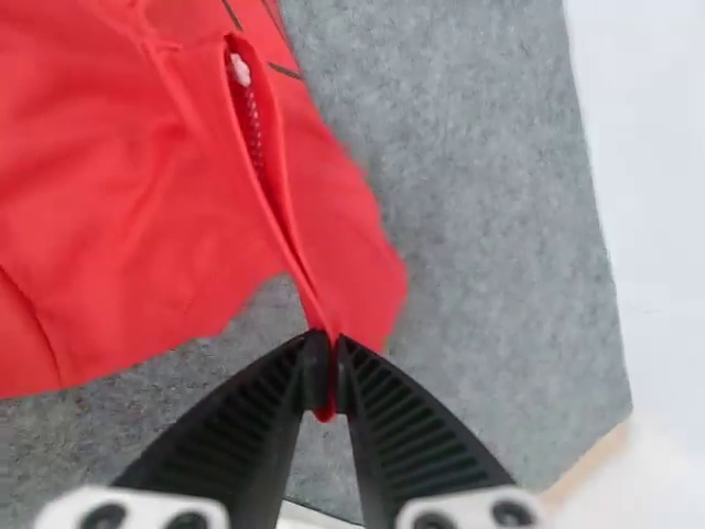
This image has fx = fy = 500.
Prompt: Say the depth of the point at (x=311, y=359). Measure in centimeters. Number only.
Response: 12

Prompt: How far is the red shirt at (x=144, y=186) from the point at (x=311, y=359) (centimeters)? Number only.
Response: 15

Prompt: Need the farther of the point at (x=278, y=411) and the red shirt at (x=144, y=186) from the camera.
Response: red shirt at (x=144, y=186)

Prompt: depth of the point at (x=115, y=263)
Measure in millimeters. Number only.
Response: 227

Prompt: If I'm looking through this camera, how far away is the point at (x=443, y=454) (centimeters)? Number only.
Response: 9

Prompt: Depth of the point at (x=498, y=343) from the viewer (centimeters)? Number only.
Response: 40

